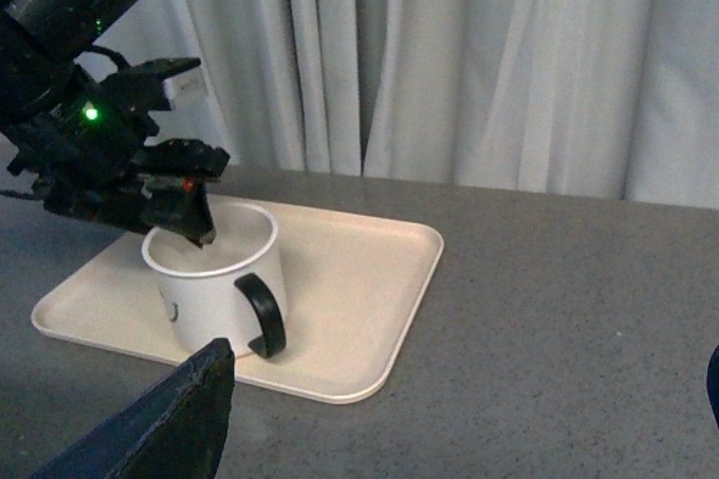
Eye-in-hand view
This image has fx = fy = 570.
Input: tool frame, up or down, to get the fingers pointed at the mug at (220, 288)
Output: Move down.
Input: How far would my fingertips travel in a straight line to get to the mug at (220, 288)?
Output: Around 311 mm to the mug at (220, 288).
